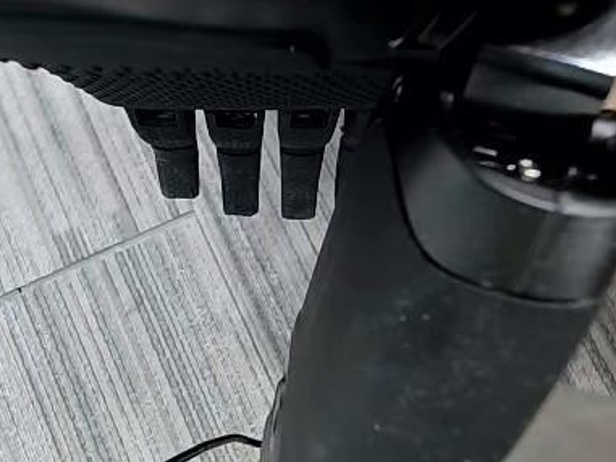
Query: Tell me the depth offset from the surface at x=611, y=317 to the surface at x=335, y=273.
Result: around -20.6in
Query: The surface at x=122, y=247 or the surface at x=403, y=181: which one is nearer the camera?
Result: the surface at x=403, y=181
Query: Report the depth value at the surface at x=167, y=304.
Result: around 23.1in
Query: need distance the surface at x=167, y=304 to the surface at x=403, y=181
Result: around 22.2in
